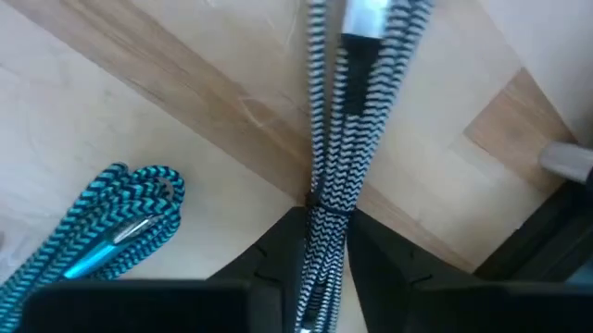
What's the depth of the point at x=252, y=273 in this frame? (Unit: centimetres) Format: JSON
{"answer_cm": 6.1}
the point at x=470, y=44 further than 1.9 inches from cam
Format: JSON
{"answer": true}
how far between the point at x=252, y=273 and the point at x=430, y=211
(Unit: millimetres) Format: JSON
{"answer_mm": 90}
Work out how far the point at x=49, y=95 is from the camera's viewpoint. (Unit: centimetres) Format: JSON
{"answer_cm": 8.3}
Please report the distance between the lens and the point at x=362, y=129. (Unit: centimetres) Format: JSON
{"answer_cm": 9.1}
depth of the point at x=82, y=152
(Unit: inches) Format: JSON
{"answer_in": 3.6}
